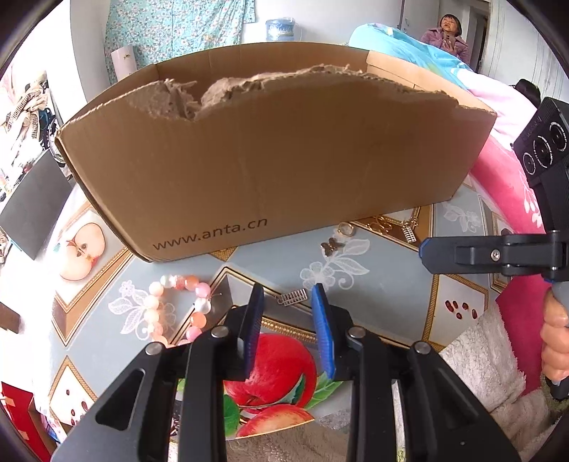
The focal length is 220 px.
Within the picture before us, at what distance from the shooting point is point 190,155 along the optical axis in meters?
0.08

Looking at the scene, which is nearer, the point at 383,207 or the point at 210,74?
the point at 383,207

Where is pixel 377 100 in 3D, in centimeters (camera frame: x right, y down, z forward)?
(4.3, -6.4, 8.0)

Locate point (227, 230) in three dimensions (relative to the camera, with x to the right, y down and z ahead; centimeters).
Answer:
(-3.6, -0.6, 13.2)

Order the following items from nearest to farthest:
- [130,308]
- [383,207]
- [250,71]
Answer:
[130,308], [383,207], [250,71]

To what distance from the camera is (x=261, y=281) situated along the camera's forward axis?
0.13 m

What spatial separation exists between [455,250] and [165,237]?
0.16 metres

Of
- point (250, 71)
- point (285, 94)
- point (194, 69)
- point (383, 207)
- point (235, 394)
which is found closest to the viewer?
point (285, 94)

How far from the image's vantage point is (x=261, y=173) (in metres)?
0.10

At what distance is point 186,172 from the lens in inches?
3.52

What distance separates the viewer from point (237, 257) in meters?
0.14

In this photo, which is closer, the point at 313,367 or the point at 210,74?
the point at 313,367

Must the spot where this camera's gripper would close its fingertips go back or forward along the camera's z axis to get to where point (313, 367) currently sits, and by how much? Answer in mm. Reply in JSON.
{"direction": "back", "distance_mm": 26}

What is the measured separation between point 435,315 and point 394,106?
0.13m

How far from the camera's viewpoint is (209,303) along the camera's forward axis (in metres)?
0.12

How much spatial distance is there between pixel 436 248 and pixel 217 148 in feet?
0.36

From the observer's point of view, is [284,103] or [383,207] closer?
[284,103]

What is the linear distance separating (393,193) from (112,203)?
0.591ft

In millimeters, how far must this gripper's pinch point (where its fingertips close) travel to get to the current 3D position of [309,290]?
15

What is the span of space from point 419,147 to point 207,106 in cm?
12.3

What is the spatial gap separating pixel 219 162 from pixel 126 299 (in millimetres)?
118

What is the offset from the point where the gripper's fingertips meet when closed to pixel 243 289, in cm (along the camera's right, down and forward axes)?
(-2.5, -0.4, 0.1)

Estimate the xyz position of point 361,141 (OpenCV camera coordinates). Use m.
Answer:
(0.039, -0.050, 0.100)

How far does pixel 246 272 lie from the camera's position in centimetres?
13.8

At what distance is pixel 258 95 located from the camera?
0.228 ft

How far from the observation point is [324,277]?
0.14 m

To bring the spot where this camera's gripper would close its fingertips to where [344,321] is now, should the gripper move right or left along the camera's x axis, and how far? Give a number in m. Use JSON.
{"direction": "right", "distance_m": 0.025}
